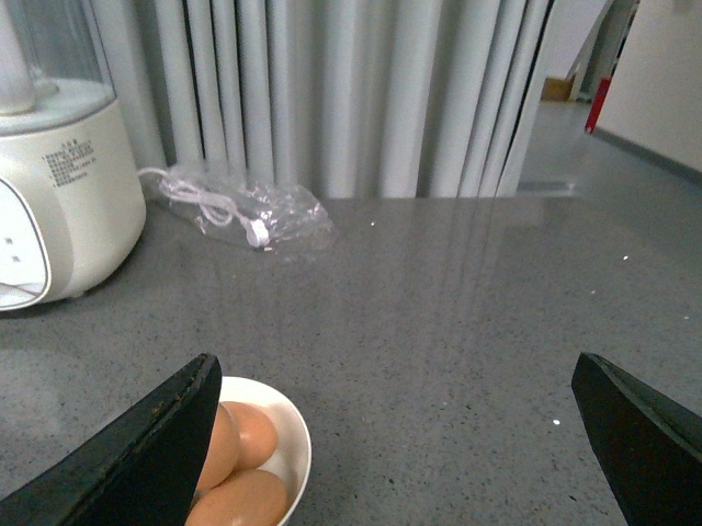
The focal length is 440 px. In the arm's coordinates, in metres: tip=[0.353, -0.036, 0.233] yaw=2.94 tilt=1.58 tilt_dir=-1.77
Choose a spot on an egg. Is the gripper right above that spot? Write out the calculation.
Egg: pixel (252, 498)
Spot straight below the gripper: below the image
Offset right in the image ≈ -0.055 m
Offset up in the image ≈ 0.061 m
Image right, in the arm's axes = (cos(yaw), sin(yaw)) = (cos(2.94), sin(2.94)) = (-0.980, 0.200)
Image up, in the arm's axes = (-sin(yaw), cos(yaw)) = (-0.200, -0.980)
Move = offset right × image right + offset up × image up = -0.055 × (-0.980, 0.200) + 0.061 × (-0.200, -0.980) = (0.042, -0.071) m
Target = tip + move = (0.353, -0.036) + (0.042, -0.071) = (0.395, -0.107) m
Distance to move = √(0.042² + (-0.071)²) = 0.082 m
Lined up (within 0.02 m)? 0.082 ≥ 0.02, so no
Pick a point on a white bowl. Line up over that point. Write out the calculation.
White bowl: pixel (291, 460)
Spot straight below the gripper: below the image
Offset right in the image ≈ -0.041 m
Offset up in the image ≈ 0.095 m
Image right, in the arm's axes = (cos(yaw), sin(yaw)) = (cos(2.94), sin(2.94)) = (-0.980, 0.200)
Image up, in the arm's axes = (-sin(yaw), cos(yaw)) = (-0.200, -0.980)
Move = offset right × image right + offset up × image up = -0.041 × (-0.980, 0.200) + 0.095 × (-0.200, -0.980) = (0.021, -0.101) m
Target = tip + move = (0.353, -0.036) + (0.021, -0.101) = (0.374, -0.137) m
Distance to move = √(0.021² + (-0.101)²) = 0.103 m
Lined up before the move (within 0.02 m)? 0.103 ≥ 0.02, so no
